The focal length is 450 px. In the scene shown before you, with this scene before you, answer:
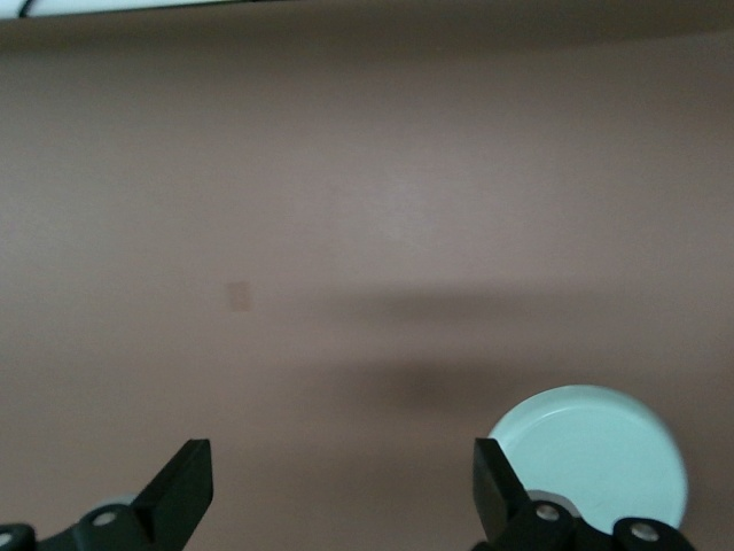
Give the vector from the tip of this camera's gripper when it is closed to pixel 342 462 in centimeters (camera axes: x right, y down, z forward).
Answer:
(-1.8, 11.9, 27.8)

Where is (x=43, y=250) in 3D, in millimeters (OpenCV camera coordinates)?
(-347, -31, 466)

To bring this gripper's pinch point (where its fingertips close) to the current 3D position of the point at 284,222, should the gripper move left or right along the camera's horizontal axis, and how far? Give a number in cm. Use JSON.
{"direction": "left", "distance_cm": 7.2}

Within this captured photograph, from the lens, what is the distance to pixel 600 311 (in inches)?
15.66

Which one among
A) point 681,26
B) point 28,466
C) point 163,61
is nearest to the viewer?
point 681,26

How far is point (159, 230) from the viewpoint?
447mm

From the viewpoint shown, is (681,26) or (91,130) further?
(91,130)

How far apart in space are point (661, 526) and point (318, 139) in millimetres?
389

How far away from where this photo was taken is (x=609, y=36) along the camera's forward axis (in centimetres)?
37.8

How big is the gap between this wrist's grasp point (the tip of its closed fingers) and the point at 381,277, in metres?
0.27

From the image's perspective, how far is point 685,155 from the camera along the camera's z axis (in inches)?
14.86

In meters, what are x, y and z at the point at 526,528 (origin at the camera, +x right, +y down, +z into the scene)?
(0.035, 0.055, 0.099)

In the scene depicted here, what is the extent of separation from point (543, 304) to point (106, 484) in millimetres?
494

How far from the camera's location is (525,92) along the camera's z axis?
390 millimetres

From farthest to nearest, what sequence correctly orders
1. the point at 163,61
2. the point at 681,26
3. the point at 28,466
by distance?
1. the point at 28,466
2. the point at 163,61
3. the point at 681,26

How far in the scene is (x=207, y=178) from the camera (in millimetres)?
436

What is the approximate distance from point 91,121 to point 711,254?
0.60 meters

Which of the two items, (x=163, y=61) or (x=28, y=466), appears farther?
(x=28, y=466)

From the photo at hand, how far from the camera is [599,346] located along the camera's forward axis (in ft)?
1.31

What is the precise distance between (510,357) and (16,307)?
1.701 ft

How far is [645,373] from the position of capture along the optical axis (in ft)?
1.30

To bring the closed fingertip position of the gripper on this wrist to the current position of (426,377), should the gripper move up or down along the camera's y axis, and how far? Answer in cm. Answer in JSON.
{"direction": "down", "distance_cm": 3.0}

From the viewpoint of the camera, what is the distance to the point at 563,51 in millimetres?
383

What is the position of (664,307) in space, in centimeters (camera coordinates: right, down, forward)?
(26.0, 2.4, 39.0)

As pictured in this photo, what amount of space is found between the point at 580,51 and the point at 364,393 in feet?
1.20

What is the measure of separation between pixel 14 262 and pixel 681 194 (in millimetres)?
659

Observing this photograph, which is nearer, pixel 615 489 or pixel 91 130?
pixel 615 489
